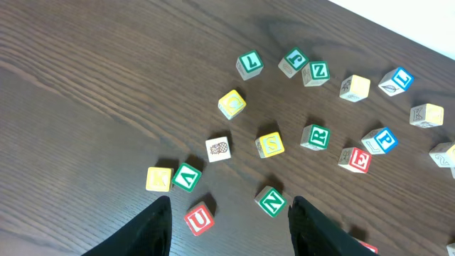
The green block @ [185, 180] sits 30.8cm from the camera.
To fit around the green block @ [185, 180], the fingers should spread 2.9cm.
